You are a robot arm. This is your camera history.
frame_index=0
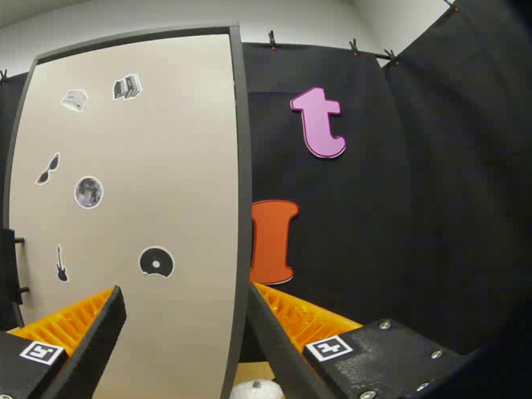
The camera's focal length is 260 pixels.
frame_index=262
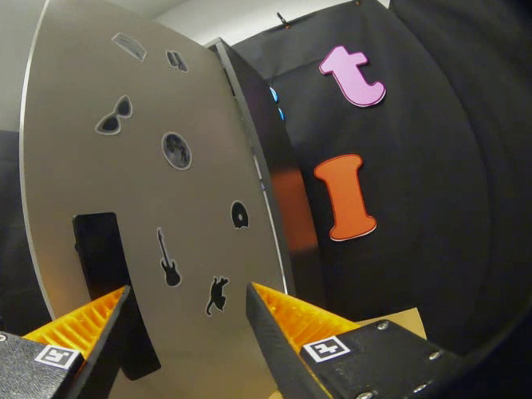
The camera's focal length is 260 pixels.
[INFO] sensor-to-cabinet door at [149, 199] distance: 19.1 centimetres
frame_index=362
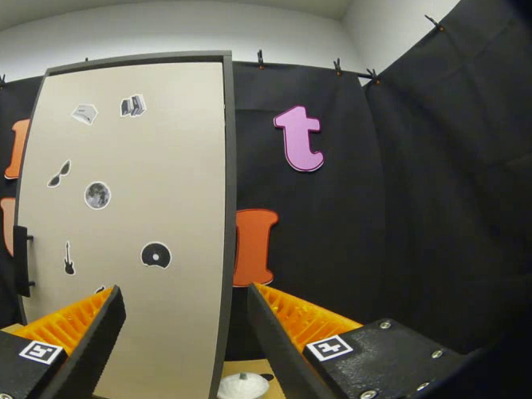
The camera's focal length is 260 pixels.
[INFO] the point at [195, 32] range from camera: 138.4 centimetres
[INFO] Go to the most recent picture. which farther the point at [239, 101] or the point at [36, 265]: The point at [239, 101]
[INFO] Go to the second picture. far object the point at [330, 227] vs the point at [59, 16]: The point at [330, 227]
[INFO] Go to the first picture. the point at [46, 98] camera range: 26.6 centimetres
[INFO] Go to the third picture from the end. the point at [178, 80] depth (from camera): 29.4 centimetres
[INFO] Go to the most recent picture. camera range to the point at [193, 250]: 35.1 centimetres
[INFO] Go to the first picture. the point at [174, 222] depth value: 28.7 centimetres
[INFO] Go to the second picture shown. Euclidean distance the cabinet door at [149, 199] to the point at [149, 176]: 2.3 centimetres
